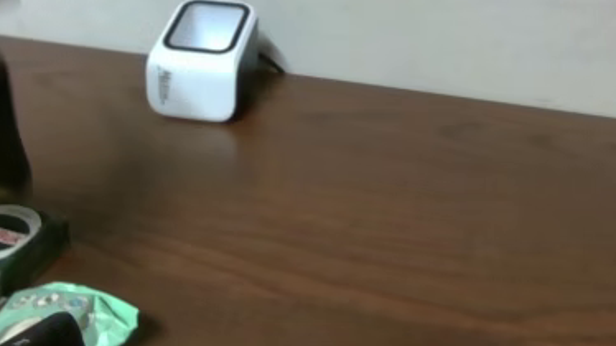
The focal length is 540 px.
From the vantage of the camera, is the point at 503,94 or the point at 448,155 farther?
the point at 503,94

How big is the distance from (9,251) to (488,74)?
18.47 inches

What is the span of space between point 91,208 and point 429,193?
259mm

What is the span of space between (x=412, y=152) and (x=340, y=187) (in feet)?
0.295

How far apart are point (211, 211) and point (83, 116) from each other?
0.206 meters

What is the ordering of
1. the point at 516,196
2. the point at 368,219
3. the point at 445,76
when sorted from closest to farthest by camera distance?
the point at 368,219 → the point at 516,196 → the point at 445,76

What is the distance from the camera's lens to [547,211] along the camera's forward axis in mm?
411

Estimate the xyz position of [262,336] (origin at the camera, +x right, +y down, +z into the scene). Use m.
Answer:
(-0.025, 0.093, 0.308)

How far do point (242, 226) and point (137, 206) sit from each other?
8.3 centimetres

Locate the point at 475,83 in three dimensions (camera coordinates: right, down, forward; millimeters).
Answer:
(185, -99, 576)

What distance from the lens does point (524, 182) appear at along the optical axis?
0.447 metres

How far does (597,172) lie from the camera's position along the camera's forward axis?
0.462m

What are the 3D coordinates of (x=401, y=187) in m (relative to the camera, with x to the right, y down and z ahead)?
(0.077, 0.011, 0.436)

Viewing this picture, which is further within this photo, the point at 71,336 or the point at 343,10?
the point at 343,10

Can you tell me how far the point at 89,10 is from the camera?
65.8 centimetres

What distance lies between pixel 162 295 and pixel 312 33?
0.364 metres

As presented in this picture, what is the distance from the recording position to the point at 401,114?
1.797 ft

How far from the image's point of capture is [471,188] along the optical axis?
0.436m

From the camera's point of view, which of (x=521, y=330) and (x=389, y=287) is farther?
(x=389, y=287)

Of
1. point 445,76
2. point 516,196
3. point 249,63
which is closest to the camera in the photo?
point 516,196

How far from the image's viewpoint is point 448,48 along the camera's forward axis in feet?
1.854

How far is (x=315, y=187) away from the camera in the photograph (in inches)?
17.09

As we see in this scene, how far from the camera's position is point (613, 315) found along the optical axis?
322mm
